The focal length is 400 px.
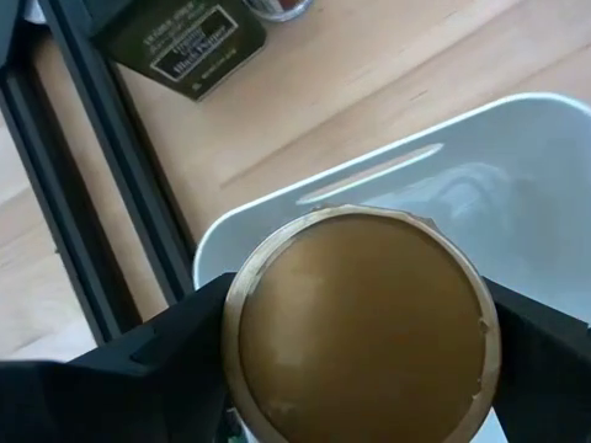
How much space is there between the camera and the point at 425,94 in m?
0.203

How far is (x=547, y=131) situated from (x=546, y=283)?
0.092 m

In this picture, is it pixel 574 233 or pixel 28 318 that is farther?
pixel 28 318

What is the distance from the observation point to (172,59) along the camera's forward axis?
19.6 centimetres

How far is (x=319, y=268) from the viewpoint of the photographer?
0.280 ft

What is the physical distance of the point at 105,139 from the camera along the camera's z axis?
234 millimetres

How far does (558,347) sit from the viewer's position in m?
0.068

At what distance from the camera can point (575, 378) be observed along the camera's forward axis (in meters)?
0.064

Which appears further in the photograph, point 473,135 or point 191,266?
point 191,266

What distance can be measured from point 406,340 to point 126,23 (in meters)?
0.164

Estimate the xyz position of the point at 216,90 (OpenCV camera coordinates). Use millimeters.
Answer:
(-47, -77, 236)

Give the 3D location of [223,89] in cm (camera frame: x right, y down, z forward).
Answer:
(-4.2, -7.7, 23.4)

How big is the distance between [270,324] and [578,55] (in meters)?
0.197

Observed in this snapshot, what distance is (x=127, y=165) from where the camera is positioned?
0.236 meters

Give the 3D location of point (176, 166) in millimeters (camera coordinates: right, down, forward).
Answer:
(-72, -33, 244)

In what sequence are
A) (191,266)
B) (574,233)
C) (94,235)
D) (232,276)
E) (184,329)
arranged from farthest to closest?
(94,235), (191,266), (574,233), (232,276), (184,329)

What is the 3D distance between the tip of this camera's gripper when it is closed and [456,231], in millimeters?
113

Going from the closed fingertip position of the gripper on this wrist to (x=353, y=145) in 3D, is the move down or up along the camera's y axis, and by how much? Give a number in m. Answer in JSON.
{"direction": "up", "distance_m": 0.061}

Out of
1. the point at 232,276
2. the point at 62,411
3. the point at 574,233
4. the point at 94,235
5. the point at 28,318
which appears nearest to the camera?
the point at 62,411

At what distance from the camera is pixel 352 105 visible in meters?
0.213

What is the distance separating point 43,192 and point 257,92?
14.7cm

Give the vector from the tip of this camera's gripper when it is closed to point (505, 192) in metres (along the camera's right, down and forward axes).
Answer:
(0.089, -0.034, 0.081)

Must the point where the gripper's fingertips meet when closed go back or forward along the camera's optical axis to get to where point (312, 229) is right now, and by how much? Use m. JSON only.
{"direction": "back", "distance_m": 0.021}

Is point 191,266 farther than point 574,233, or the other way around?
point 191,266

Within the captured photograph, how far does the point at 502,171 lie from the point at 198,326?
168mm

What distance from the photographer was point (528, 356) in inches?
2.98

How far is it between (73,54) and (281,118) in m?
0.133
